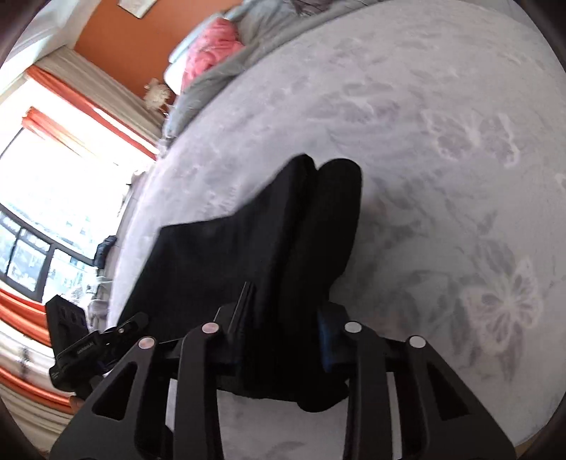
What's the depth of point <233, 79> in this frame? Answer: 88.1 cm.
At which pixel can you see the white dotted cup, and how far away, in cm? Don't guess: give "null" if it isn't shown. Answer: null
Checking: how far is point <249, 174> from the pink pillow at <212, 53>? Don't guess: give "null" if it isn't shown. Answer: 107.2 cm.
